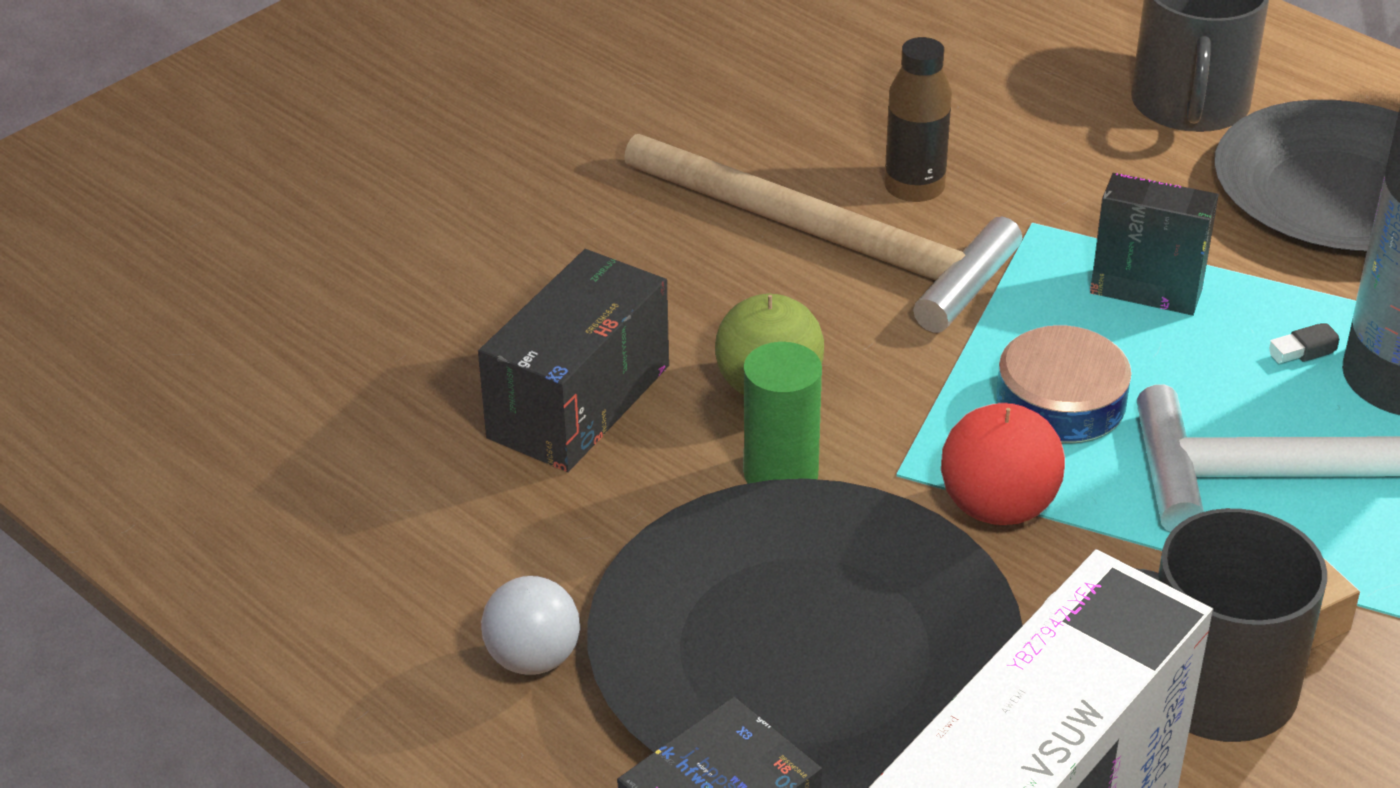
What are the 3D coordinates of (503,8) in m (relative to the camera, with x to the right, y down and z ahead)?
(-0.161, -0.317, 1.903)

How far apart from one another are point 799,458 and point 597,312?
16.3 cm

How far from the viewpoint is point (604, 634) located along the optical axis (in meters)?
1.35

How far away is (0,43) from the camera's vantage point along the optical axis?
10.416ft

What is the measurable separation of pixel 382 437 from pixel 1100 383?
46.5cm

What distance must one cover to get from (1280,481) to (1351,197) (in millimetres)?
317

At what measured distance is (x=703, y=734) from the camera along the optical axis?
1151mm

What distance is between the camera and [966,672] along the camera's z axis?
1.33m

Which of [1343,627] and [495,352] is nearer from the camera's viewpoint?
[1343,627]

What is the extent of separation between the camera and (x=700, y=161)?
5.545ft

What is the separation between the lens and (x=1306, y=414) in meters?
1.51

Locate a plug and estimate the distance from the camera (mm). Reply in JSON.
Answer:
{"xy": [1305, 343], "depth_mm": 1542}

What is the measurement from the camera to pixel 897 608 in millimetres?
1383

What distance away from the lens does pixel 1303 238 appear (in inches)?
63.80

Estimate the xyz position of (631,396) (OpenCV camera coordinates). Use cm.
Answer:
(-4.5, 0.2, 152.3)

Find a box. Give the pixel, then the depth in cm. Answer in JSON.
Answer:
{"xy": [1153, 243], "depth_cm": 156.4}

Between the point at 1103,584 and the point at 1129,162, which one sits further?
the point at 1129,162

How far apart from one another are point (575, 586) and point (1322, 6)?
2.14 metres
